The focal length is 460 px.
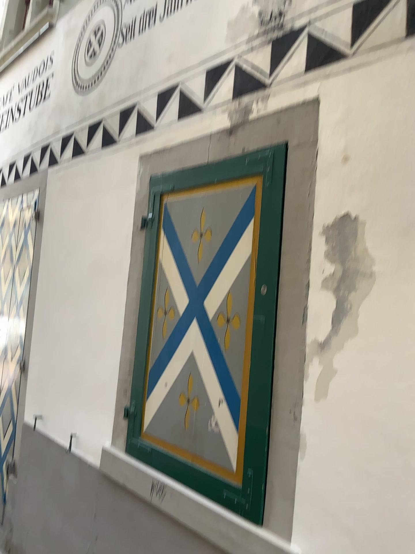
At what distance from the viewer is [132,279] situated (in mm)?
2627

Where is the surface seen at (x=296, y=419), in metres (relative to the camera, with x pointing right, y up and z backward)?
(0.33, -0.55, -1.70)

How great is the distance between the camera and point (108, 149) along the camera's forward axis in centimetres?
300

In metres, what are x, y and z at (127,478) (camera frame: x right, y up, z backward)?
(-0.40, -1.05, -2.33)

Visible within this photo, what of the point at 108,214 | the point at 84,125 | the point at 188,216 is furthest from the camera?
the point at 84,125

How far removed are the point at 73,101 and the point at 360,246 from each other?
2788mm

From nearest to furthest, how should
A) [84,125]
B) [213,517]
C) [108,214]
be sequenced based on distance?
[213,517] → [108,214] → [84,125]

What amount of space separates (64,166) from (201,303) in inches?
75.7

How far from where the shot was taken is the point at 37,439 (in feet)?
10.4

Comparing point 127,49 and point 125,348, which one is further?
point 127,49

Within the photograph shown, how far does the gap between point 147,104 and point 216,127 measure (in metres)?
0.68

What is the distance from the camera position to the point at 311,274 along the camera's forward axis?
67.8 inches

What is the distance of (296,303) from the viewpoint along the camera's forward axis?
1760 mm

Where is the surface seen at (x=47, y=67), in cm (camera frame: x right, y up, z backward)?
(-146, 187, -422)

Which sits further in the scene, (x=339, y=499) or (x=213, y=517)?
(x=213, y=517)

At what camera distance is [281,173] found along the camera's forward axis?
191cm

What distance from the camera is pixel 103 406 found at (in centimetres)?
267

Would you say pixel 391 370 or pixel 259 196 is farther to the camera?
pixel 259 196

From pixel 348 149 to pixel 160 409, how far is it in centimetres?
148

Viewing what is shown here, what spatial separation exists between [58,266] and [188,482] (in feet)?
6.23

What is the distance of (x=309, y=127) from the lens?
5.94ft

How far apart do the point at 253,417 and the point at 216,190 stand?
104 cm

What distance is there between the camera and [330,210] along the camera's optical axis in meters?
1.70
